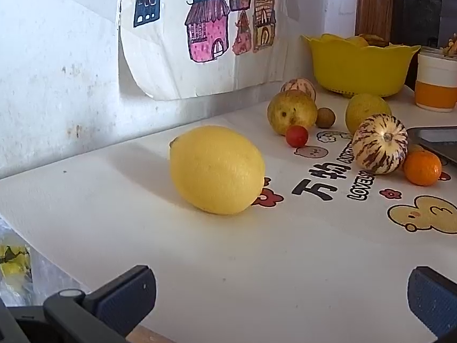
If I add a logo on one half, which half keeps it off the yellow bowl at 347,67, right or left?
left

Suppose the image is cut down the middle and the two halves trade places. Would the yellow bowl at 347,67 then sit in the left-hand half?
yes

